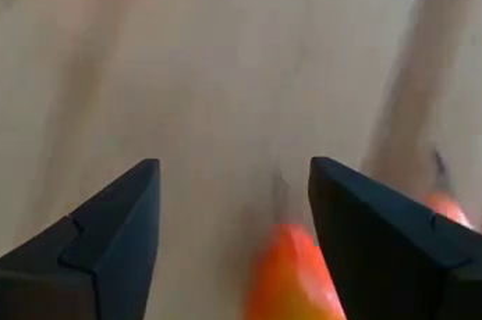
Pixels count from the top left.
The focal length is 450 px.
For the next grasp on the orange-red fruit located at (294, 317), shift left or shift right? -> right
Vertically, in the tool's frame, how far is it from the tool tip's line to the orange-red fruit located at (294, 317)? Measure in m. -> down: 0.043
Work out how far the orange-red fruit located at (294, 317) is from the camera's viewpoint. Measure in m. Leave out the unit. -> 0.121
